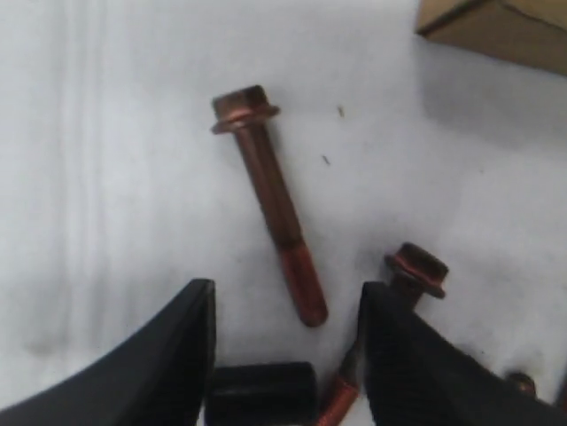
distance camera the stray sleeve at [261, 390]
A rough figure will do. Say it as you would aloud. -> Thirteen centimetres
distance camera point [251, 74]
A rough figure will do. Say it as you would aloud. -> Thirteen centimetres
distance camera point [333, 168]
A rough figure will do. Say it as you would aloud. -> Fourteen centimetres
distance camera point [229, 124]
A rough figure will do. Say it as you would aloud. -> Twelve centimetres
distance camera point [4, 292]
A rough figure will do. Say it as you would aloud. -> Thirteen centimetres
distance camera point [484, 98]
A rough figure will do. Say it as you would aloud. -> Fourteen centimetres
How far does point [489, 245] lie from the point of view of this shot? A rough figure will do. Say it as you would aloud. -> Fifteen centimetres
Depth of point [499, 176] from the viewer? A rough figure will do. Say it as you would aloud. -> Fifteen centimetres
